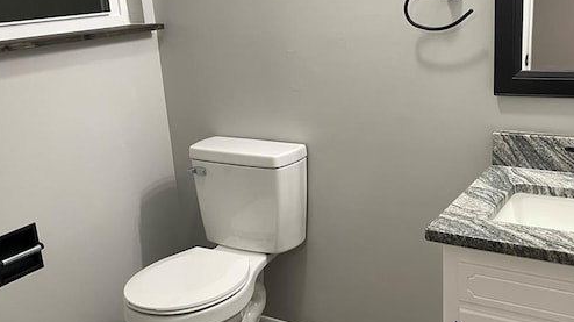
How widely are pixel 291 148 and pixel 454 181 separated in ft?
1.94

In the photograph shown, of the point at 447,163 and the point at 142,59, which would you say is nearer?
the point at 447,163

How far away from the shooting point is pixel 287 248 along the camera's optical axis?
227 cm

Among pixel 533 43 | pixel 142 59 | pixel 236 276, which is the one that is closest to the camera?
pixel 533 43

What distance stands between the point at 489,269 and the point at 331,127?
0.90 meters

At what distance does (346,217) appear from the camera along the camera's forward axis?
7.28 feet

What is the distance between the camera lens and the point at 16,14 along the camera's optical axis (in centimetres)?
225

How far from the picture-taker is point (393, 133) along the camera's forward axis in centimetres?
203

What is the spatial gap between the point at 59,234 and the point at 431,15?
1447 millimetres

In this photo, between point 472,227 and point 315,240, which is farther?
point 315,240

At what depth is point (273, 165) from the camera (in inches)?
83.9

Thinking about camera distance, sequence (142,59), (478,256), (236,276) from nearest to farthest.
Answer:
1. (478,256)
2. (236,276)
3. (142,59)

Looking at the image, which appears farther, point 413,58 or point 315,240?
point 315,240

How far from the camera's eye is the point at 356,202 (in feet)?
7.15

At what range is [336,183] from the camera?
221cm

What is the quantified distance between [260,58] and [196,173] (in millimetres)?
493

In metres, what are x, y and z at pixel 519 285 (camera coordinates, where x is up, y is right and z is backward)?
(-0.28, 0.53, -1.37)

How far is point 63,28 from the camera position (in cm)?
221

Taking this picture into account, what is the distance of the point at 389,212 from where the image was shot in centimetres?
211

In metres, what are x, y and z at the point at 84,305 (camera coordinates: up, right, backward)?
(-0.53, -0.74, -2.29)

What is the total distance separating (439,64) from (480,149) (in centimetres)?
29

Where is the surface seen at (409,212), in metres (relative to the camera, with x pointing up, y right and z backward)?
(-0.17, 0.42, -2.07)

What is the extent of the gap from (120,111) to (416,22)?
1.16m
